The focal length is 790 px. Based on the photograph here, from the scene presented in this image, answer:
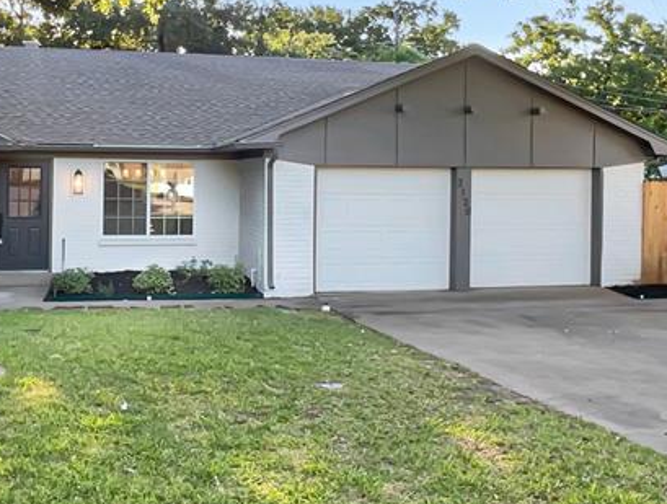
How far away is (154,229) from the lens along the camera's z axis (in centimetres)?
1441

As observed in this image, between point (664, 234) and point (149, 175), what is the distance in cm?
996

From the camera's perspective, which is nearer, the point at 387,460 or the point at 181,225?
the point at 387,460

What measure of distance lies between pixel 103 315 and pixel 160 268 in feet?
10.2

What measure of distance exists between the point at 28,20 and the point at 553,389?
78.6 ft

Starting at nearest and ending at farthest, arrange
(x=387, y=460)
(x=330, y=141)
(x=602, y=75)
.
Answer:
(x=387, y=460) → (x=330, y=141) → (x=602, y=75)

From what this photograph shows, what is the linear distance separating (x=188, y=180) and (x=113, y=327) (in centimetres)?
574

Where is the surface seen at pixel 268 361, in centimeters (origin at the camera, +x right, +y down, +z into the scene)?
(-65, 105, 758)

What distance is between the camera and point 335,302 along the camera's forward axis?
1270 centimetres

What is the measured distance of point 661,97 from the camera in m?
31.6

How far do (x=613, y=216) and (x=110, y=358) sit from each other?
10.8 m

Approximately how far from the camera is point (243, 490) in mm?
4265

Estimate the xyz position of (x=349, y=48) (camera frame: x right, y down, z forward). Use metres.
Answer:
(0.67, -9.81, 37.83)

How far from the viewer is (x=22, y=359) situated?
285 inches

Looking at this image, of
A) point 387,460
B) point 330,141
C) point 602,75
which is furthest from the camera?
point 602,75

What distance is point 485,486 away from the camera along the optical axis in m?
4.50

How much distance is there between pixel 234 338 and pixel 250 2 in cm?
2898

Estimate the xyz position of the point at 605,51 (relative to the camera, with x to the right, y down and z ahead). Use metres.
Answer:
(10.70, -8.00, 31.98)

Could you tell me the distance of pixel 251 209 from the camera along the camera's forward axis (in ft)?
46.0

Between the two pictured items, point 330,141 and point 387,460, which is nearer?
point 387,460

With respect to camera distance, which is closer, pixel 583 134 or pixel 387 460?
pixel 387 460

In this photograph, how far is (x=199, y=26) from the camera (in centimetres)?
3164

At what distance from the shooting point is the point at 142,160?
14105mm
